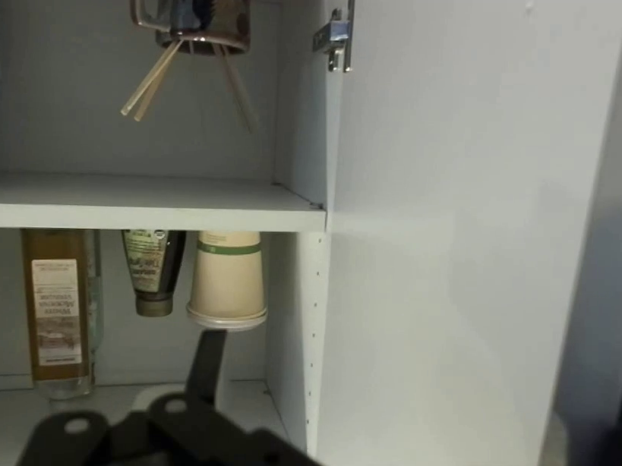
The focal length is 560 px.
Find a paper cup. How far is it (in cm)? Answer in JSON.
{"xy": [228, 280], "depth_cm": 57.6}
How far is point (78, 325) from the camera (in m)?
0.559
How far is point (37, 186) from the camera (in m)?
0.558
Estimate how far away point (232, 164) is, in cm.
72.1
